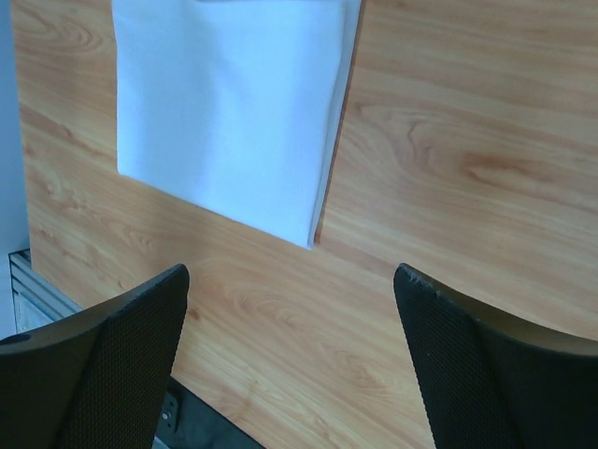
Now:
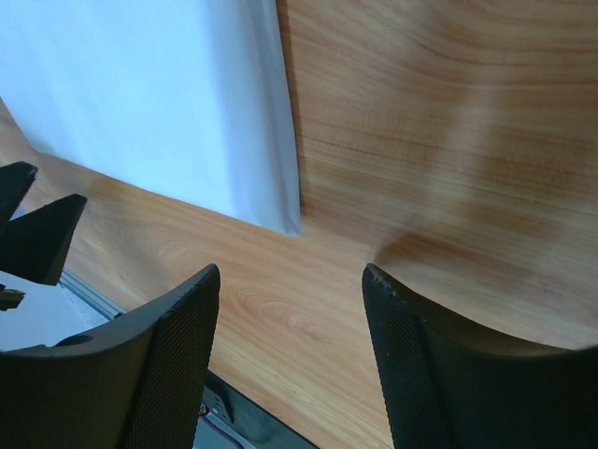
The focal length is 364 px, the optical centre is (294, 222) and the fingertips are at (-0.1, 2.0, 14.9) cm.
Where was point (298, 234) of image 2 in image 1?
[311, 249]
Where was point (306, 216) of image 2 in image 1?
[316, 242]
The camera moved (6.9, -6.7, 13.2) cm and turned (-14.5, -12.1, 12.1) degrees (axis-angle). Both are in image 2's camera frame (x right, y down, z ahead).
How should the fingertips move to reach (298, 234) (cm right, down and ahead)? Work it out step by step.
In image 1: (311, 249)
Lens distortion: small
With the camera's turn undone = (311, 249) rotated by (14.5, 12.1, -12.1) degrees = (386, 143)
Disparity in y = 143 - 234 = -91 px
Pixels from centre = 143 - 222 = -79 px
Depth = (focal length × move down - pixels from centre × move ahead) / disparity = (364 × (-6.7) - (-79) × 13.2) / (-91) = (-2438.8 - (-1042.8)) / (-91) = -1396 / (-91) = 15.3 cm
Right of the camera = (x - centre x) × depth / focal length = (298 - 294) × 15.3 / 364 = 0.2 cm
Down from the camera = (y - centre y) × depth / focal length = (234 - 222) × 15.3 / 364 = 0.5 cm
From the fingertips = (right, down, depth) - fingertips = (0.2, 0.5, 15.3) - (-0.1, 2.0, 14.9) = (0.3, -1.5, 0.4) cm
Would the fingertips close on that exact spot? maybe
